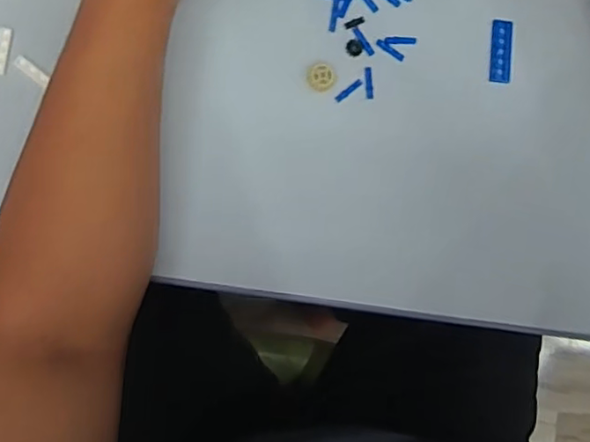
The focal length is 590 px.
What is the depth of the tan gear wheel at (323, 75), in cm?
43.1
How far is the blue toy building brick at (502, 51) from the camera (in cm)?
45.8
